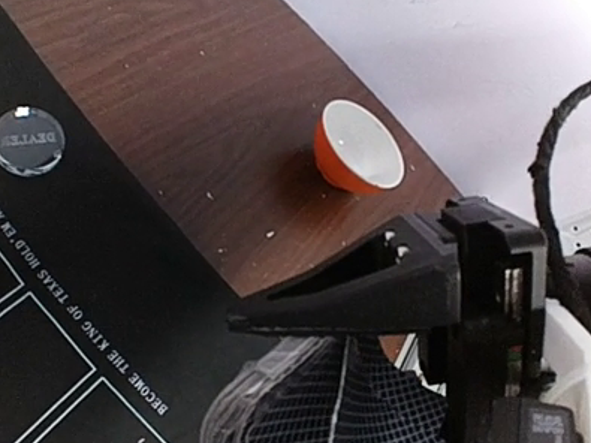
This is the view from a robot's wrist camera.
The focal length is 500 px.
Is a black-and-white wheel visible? no
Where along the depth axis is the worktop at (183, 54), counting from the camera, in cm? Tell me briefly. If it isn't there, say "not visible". The camera sees the worktop at (183, 54) at a depth of 53.0 cm.
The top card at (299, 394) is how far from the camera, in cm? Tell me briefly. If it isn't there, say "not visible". not visible
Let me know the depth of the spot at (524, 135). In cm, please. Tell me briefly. The spot at (524, 135) appears at a camera distance of 71.5 cm.
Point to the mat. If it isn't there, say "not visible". (18, 367)
